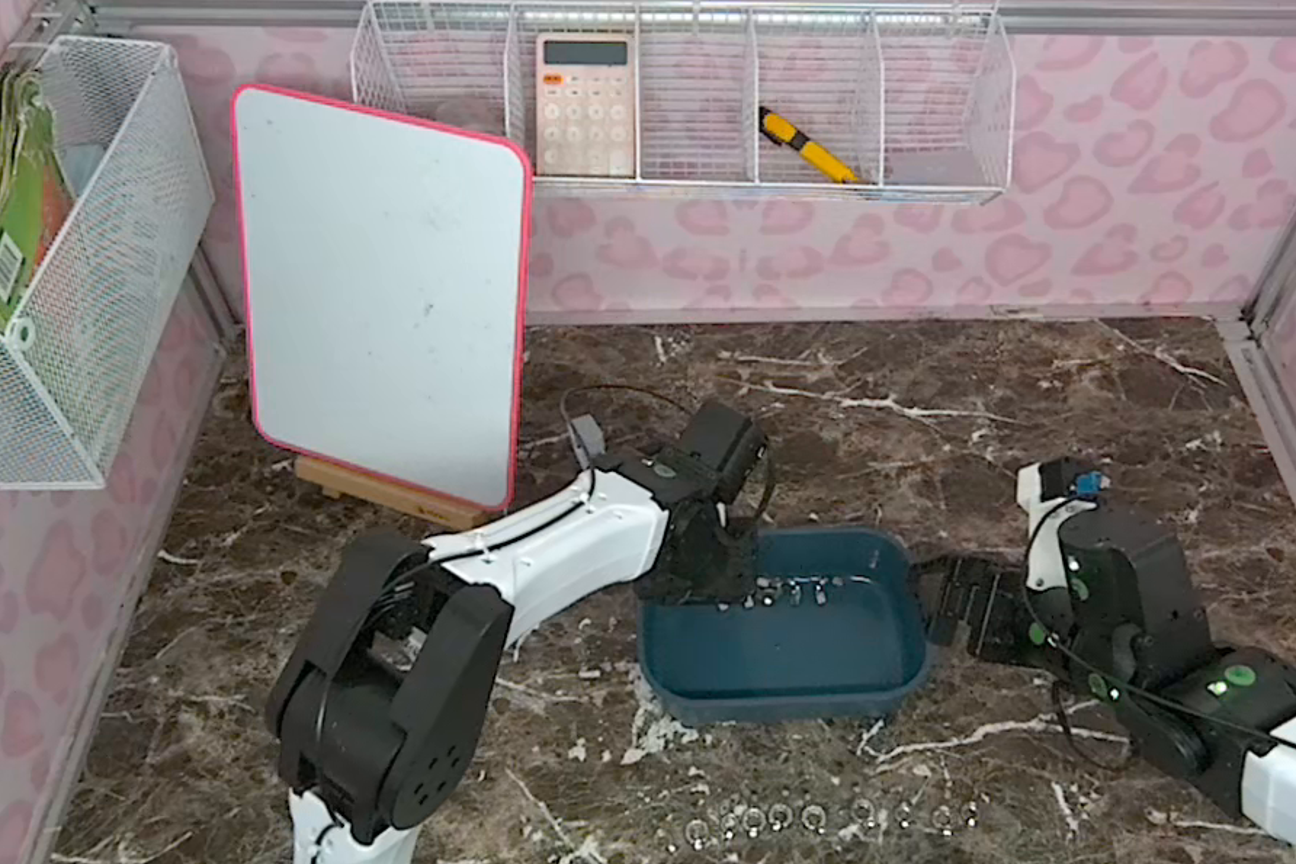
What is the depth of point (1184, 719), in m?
0.587
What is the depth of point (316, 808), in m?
0.561
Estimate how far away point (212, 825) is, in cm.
88.0
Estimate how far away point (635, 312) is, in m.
1.268
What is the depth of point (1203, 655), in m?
0.635
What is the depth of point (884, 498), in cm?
107.5
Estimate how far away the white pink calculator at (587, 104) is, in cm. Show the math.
Endpoints: (587, 31), (587, 177)
Actual size: about 12.8 cm
Apparent size = 177 - 31 = 146 px
Focal length: about 1090 px
Distance = focal length * actual size / apparent size = 1090 * 12.8 / 146 = 95.6 cm
